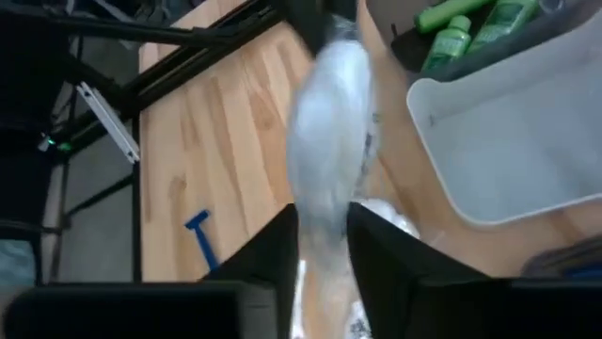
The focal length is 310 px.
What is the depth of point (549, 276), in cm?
24.9
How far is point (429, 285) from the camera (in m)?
0.06
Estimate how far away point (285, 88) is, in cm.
45.4
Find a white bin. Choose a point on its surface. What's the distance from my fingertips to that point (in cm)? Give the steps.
Where the fingertips would meet: pixel (329, 220), depth ≈ 10.9 cm
White bin: pixel (509, 121), depth ≈ 30.3 cm
Forward = object depth − fingertip depth = 30.3 − 10.9 = 19.4 cm
Right of the fingertips ≈ 19.9 cm
Down from the fingertips ≈ -6.5 cm
Distance = √(forward² + right² + down²) = √(19.4² + 19.9² + (-6.5)²) = 28.5 cm
